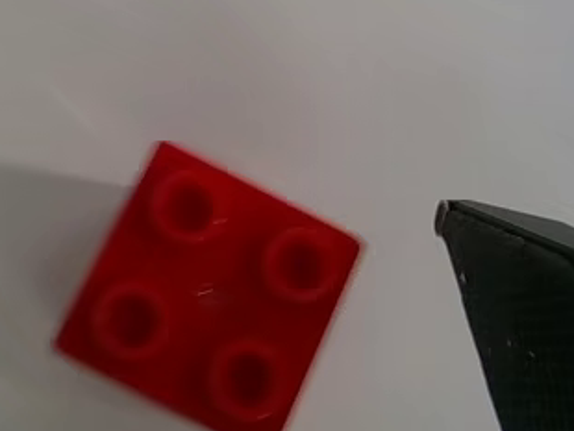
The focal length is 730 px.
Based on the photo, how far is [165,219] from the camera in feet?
0.327

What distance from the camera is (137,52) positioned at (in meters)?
0.131

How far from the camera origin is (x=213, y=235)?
0.334 ft

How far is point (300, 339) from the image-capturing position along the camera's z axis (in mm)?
103

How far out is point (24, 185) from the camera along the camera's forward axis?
4.78 inches

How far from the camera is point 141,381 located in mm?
97

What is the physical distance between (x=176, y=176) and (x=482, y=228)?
0.041m

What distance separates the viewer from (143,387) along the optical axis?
97 millimetres

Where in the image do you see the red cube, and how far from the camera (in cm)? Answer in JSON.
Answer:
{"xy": [210, 295], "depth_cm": 10.1}

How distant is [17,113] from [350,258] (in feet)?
0.209

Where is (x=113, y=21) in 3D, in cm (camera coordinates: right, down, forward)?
(-3.2, -3.6, 13.1)

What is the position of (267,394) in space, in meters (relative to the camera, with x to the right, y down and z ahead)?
(-0.003, 0.024, 0.100)

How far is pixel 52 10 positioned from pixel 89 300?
0.061 m

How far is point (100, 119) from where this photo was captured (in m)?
0.128

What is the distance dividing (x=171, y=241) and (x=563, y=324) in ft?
0.159
